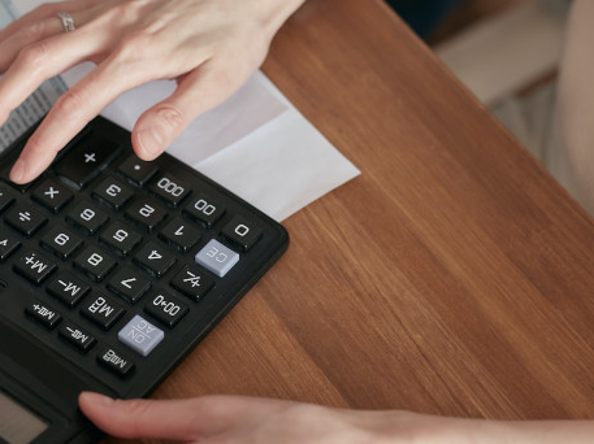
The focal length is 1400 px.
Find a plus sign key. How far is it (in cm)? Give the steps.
Pixel: (86, 159)
Endpoints: (59, 174), (116, 142)
Size in the image = sqrt((116 - 59)^2 + (174 - 142)^2) = 65 px
Actual size: about 3.5 cm
Distance = focal length * actual size / size in the image = 1400 * 3.5 / 65 = 75.4 cm
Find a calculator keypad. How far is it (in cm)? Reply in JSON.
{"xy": [105, 252], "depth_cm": 70.5}
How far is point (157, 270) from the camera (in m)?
0.701
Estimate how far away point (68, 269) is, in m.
0.701
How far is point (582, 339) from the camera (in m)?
0.710
